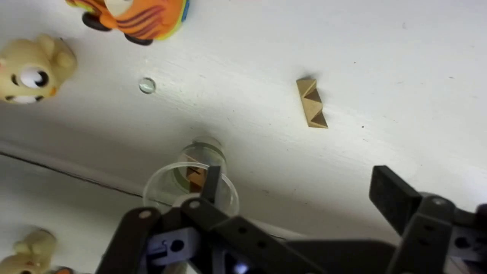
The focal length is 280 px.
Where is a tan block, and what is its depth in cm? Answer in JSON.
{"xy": [311, 104], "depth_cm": 33.1}
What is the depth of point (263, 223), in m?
0.435
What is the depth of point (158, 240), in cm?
10.5
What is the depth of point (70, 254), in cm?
46.7
